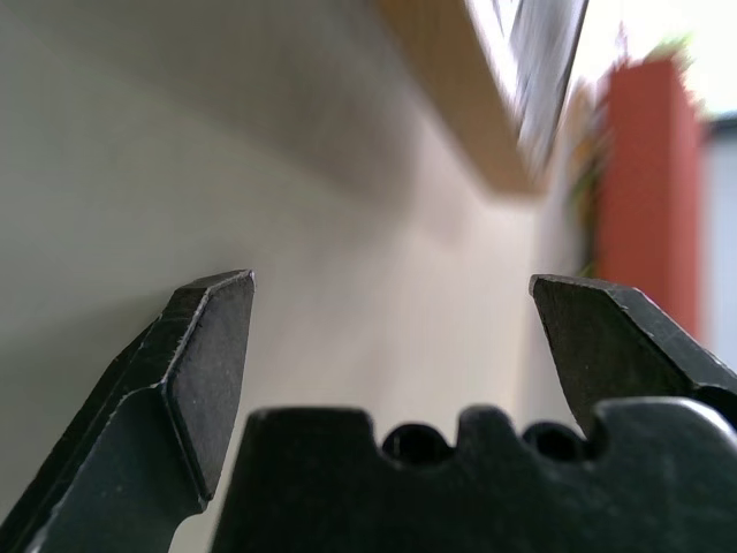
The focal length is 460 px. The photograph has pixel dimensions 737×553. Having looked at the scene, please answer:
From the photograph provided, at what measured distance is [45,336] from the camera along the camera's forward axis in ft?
0.24

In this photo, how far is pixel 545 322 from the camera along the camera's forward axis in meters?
0.10

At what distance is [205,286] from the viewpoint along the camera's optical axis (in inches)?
3.36

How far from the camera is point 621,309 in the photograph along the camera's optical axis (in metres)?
0.07

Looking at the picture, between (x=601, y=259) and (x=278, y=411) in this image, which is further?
(x=601, y=259)

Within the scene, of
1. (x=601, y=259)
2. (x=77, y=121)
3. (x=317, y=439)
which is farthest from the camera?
(x=601, y=259)

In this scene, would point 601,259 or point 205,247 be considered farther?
point 601,259

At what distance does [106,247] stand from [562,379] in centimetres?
9.1

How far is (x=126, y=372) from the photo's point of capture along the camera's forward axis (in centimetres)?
6.0

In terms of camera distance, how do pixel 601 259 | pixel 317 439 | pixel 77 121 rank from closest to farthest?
pixel 317 439
pixel 77 121
pixel 601 259

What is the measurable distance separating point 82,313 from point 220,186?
3.8 centimetres

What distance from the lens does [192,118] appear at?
0.09 meters

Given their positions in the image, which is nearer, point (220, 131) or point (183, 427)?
point (183, 427)

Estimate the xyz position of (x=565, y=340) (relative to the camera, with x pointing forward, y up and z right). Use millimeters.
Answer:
(89, -13, 40)

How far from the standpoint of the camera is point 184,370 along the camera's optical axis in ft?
0.21

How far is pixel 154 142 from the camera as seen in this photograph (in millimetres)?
88

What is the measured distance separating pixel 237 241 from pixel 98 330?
0.03 meters

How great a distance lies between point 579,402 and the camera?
8.3cm

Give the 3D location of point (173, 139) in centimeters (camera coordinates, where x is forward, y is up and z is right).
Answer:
(9.1, 2.7, -3.8)

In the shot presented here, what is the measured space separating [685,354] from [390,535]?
1.88 inches

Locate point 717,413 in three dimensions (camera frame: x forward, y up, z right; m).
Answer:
(0.056, -0.017, 0.044)

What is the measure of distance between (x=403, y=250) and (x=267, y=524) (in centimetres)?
12.9
